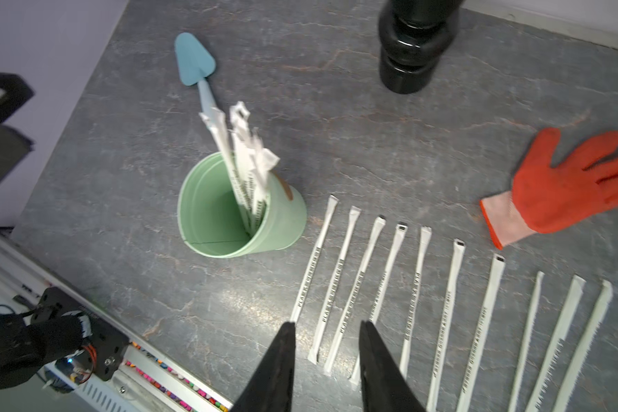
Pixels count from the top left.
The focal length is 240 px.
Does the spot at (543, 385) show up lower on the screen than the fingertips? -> Yes.
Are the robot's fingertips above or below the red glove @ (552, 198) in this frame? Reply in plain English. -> In the frame, the robot's fingertips are below the red glove @ (552, 198).
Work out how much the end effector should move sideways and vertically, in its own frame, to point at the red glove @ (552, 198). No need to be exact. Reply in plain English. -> To center the red glove @ (552, 198) on the tool axis, the gripper moves 31cm right and 5cm down.
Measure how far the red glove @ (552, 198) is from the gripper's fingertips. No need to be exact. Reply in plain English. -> Distance from the claw tips to the red glove @ (552, 198) is estimated at 39cm.
